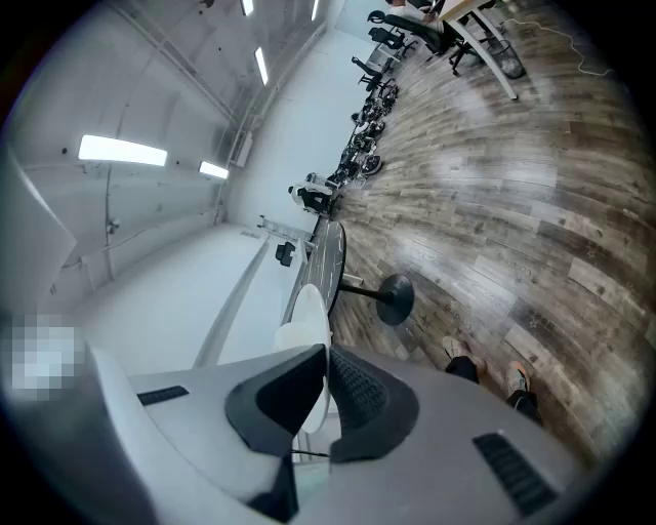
If you measured from the camera, would the surface at (448, 303) or the surface at (368, 316) be closer?
(1) the surface at (368, 316)
(2) the surface at (448, 303)
(2) the surface at (448, 303)
How far from the camera would you say the surface at (211, 257) is?
(1) 2.32m
(2) 3.90m
(1) 2.32m
The surface at (377, 193): more than 1.4m from the lens or not?
(1) No
(2) Yes
(2) Yes
What's the camera depth reading for the surface at (391, 304)?
(1) 1.22m
(2) 2.50m
(3) 5.11m
(1) 1.22m
Depth to the surface at (236, 180), please.
(1) 3.91m
(2) 1.81m
(1) 3.91m
What's the distance to the surface at (245, 252) from the camera position?
(1) 5.02m
(2) 2.98m
(2) 2.98m
From the surface at (391, 304), how far is the surface at (377, 193)?
(1) 4.15m
(2) 2.50m
(3) 0.91m
(4) 1.51m
(4) 1.51m
